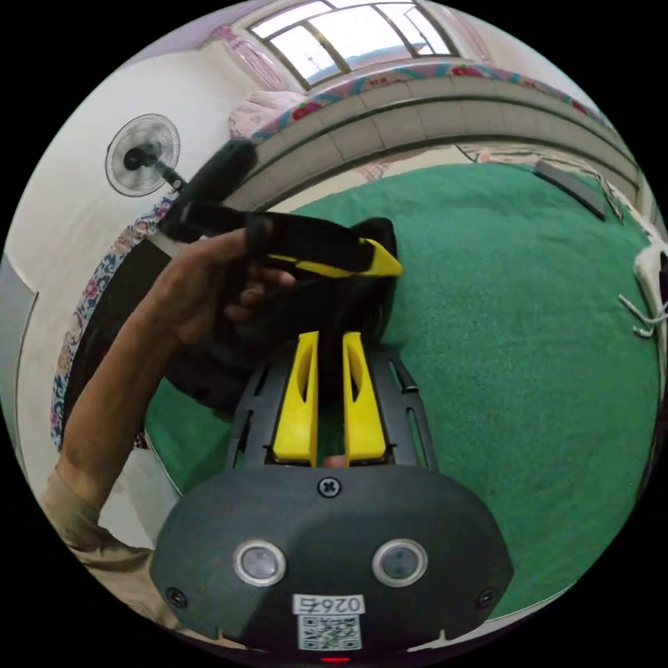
What's the 3D distance the spot at x=382, y=406 to the spot at x=474, y=471? Measure in cm. Answer: Around 14.5 cm.
Quick sanity check: the spot at x=447, y=396 more than 7 cm out from the camera? Answer: Yes.
Which of the spot at x=435, y=428 and the spot at x=475, y=233 is at the greater distance from the camera? Answer: My answer is the spot at x=475, y=233.
distance from camera to the spot at x=474, y=471? Measure in cm. Answer: I'd say 12.1 cm.
Please tell me the depth of the spot at x=365, y=451 as seen from the camera. Measure in cm. Answer: Its depth is about 6.0 cm.
